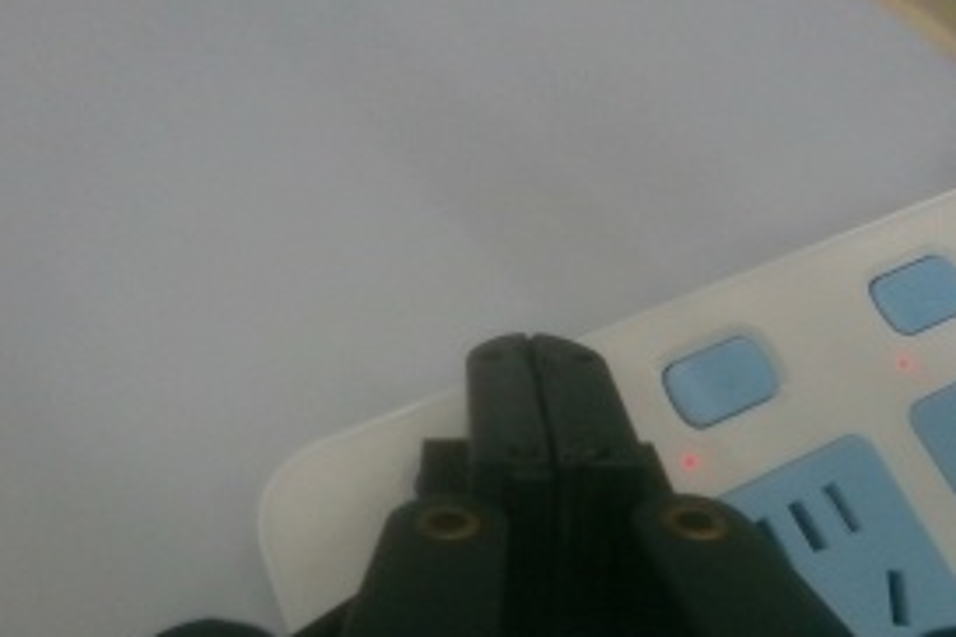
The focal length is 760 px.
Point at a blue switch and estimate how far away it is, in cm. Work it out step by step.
Pixel: (723, 376)
Endpoints: (706, 347), (734, 412)
Size in the image = sqrt((734 - 706)^2 + (412 - 347)^2) = 71 px
Actual size: about 1.1 cm
Depth = focal length * actual size / size in the image = 760 * 1.1 / 71 = 11.8 cm
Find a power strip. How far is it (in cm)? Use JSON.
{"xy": [922, 390], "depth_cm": 12.4}
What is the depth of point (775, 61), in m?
0.188
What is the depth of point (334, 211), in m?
0.160
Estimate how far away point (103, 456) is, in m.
0.137
